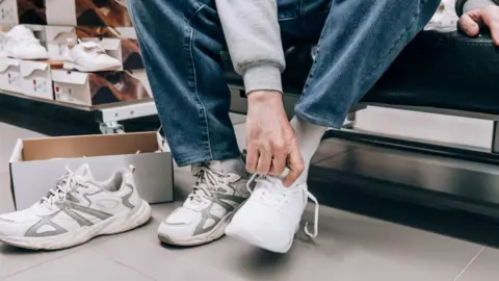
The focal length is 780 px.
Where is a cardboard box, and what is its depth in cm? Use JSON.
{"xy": [99, 157], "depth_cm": 173.1}
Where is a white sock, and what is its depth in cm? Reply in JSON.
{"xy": [308, 138], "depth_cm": 147.7}
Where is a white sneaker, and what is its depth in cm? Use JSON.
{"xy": [272, 214], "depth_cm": 141.9}
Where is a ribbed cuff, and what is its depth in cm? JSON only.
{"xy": [262, 78], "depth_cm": 139.9}
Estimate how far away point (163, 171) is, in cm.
179.5
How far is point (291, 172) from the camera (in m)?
1.431
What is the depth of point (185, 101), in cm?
155.6
